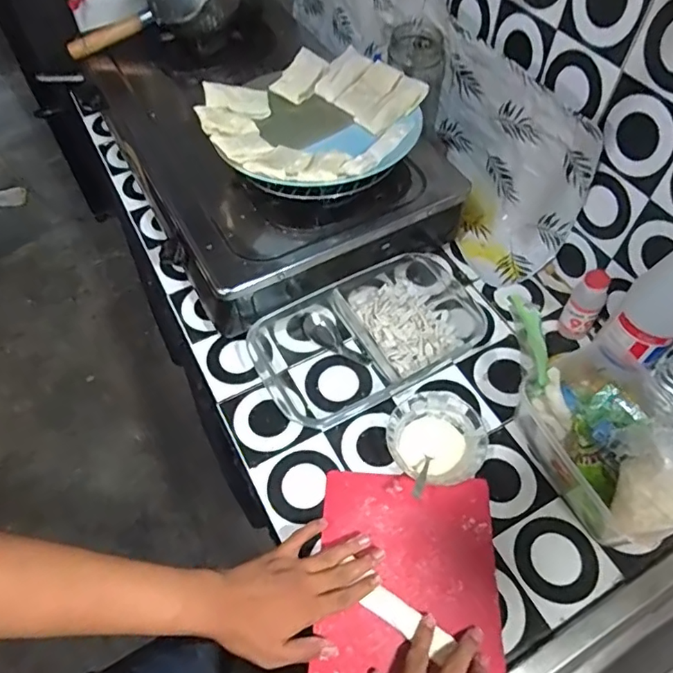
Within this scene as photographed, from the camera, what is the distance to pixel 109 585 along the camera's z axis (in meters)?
0.414

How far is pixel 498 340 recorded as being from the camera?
0.725 metres

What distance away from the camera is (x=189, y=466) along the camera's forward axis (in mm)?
1574

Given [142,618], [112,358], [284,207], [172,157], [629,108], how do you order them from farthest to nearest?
[112,358], [172,157], [284,207], [629,108], [142,618]

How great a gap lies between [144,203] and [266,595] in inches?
26.11

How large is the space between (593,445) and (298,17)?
1.106m

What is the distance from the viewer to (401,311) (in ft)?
2.397

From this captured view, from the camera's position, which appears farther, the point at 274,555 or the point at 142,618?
the point at 274,555

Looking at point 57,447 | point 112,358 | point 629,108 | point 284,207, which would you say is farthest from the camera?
point 112,358

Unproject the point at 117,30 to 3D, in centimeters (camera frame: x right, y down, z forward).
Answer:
(-38.5, -53.8, 93.0)

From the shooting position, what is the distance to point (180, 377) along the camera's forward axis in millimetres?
1614

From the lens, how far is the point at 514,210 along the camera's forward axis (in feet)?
2.655

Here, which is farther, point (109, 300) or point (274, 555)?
point (109, 300)

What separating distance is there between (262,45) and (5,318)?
1425 millimetres

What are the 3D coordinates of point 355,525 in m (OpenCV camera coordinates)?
(0.021, 0.209, 0.585)

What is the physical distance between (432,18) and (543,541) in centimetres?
75.2

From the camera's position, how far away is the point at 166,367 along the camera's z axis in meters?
1.666

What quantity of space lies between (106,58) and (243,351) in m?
0.647

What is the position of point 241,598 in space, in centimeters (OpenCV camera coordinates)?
(-8.7, 23.9, 48.2)

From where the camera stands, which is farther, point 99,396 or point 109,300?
point 109,300

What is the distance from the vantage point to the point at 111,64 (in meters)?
0.974

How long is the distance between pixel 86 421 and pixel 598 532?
57.71 inches

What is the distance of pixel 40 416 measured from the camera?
5.280 ft
